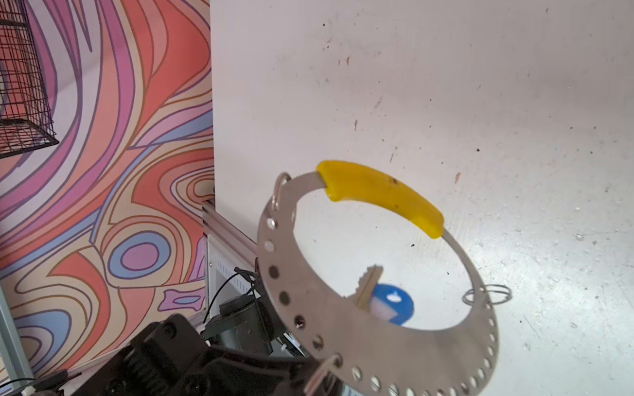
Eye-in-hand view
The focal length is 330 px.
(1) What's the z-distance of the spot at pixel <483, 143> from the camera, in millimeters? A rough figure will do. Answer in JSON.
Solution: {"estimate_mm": 289}
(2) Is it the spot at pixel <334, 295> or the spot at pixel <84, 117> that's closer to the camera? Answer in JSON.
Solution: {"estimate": "spot at pixel <334, 295>"}
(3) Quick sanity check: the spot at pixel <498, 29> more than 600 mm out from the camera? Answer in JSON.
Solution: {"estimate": false}
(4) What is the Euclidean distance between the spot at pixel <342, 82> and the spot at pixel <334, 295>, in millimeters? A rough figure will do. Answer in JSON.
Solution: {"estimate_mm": 306}
